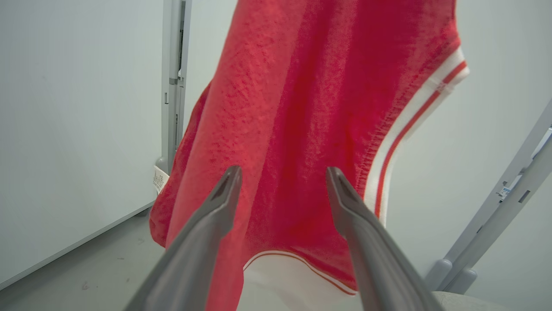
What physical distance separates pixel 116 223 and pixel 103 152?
25.3 centimetres

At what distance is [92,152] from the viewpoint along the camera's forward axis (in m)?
0.51

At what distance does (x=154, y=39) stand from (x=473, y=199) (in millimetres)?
933

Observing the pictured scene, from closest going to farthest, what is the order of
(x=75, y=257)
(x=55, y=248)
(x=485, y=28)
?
(x=485, y=28) → (x=55, y=248) → (x=75, y=257)

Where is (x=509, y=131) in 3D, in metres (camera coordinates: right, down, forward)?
(0.541, -0.053, 0.461)

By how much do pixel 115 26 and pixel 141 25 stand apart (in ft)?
0.21

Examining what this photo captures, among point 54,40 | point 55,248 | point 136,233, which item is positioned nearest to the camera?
point 54,40

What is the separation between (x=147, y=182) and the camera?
2.299ft

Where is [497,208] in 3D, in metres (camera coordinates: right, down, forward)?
(0.565, 0.137, 0.509)

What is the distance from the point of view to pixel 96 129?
19.60 inches

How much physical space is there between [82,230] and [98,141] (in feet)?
0.83

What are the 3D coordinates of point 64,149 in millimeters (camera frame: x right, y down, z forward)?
(-468, -12, 449)

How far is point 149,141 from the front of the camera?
0.65m

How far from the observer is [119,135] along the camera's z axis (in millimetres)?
557

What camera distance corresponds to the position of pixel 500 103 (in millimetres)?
454

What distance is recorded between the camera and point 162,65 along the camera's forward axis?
1.963 ft

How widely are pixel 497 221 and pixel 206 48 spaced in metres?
0.95

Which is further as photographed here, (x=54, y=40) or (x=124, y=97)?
(x=124, y=97)

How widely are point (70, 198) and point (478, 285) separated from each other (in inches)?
43.90

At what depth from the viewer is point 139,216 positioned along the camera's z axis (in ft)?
2.57

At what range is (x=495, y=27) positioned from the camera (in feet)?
1.39

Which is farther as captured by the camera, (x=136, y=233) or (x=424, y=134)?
(x=136, y=233)

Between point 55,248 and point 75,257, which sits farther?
point 75,257
